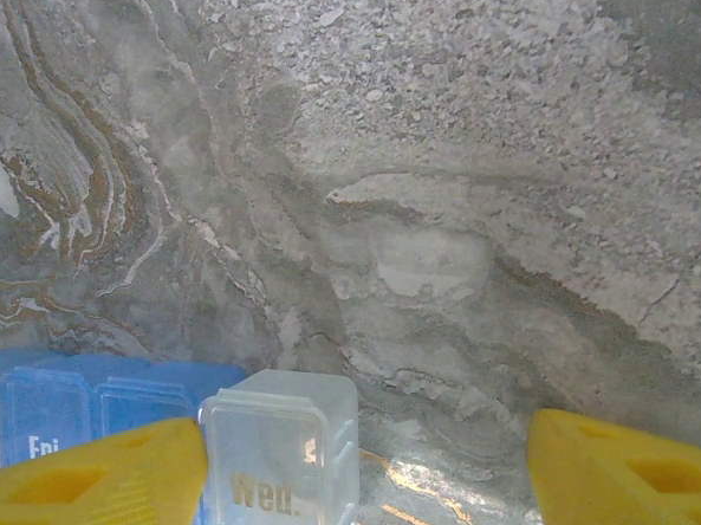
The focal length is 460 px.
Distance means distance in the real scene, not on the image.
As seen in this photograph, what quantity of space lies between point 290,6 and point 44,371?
103 mm

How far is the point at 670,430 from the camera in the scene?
0.09 metres

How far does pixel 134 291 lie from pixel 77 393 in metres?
0.03

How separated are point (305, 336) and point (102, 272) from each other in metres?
0.06

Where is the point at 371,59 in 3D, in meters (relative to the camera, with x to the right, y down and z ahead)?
(0.005, -0.044, 0.100)

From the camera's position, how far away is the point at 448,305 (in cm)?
9.9

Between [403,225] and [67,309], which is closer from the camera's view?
[403,225]

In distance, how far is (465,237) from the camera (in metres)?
0.10

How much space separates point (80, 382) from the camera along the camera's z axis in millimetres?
107

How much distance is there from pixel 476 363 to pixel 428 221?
0.105 ft

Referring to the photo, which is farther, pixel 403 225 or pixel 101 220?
pixel 101 220

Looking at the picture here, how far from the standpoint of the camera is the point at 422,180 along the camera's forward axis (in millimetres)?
99

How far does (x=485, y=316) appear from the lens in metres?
0.10

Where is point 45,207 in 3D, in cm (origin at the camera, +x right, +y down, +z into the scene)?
(-8.8, -1.6, 13.4)

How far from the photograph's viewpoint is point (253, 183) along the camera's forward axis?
0.11 m

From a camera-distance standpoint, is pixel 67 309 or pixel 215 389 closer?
pixel 215 389

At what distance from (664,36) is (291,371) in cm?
10.2

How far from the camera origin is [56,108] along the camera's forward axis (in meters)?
0.13

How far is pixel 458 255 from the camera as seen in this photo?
0.10m

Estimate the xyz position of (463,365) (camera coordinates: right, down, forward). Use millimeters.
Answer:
(24, 22, 99)

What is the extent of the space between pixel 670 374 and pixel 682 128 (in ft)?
0.15
